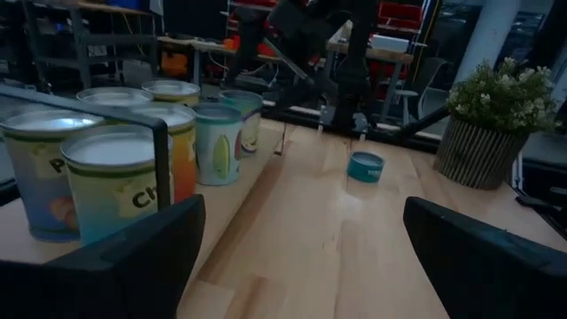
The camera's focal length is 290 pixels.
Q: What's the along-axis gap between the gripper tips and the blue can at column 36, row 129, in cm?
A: 9.4
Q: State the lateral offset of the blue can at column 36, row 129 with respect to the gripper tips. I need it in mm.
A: left: 182
